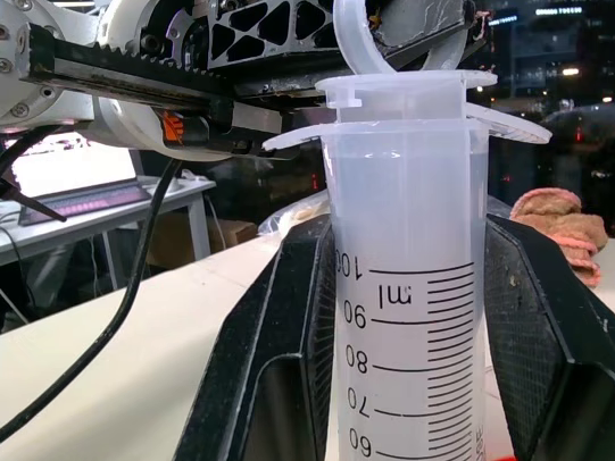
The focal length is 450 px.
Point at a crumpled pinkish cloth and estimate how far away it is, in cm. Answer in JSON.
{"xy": [562, 221], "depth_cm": 56.9}
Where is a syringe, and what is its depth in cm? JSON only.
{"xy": [402, 318], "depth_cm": 8.7}
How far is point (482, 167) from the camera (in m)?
0.09
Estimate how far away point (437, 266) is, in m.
0.08
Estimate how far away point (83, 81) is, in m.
0.11
